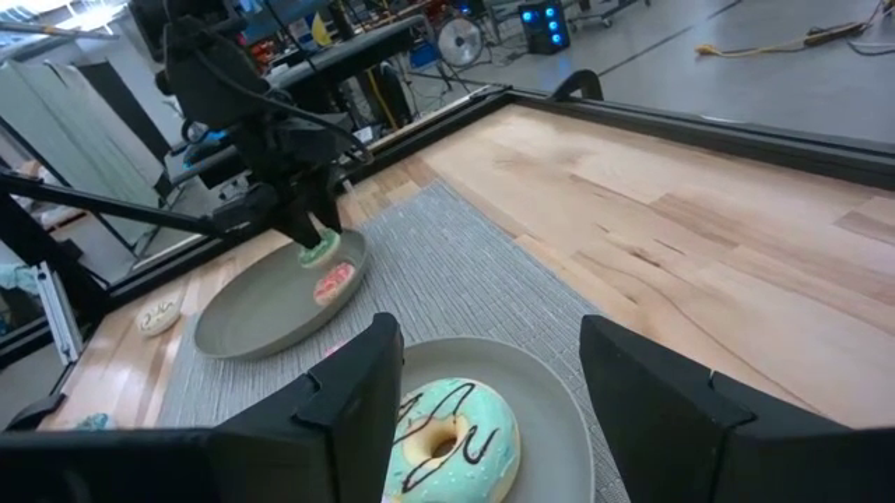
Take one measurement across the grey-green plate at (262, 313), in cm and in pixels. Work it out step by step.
Physical span ≈ 18.8 cm
Opposite edges: (199, 348), (367, 248)
Span in pixels = √((367 - 199)² + (348 - 248)²) = 196 px
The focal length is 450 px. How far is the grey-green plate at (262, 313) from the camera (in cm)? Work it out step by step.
Distance from the camera = focal length · physical span / span in pixels = 450 · 18.8 / 196 = 43.2 cm
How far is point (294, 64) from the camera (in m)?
1.332
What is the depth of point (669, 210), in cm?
37.5
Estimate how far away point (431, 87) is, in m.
4.497
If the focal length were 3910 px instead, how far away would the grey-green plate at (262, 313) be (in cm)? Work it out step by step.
Distance from the camera = focal length · physical span / span in pixels = 3910 · 18.8 / 196 = 375.0 cm
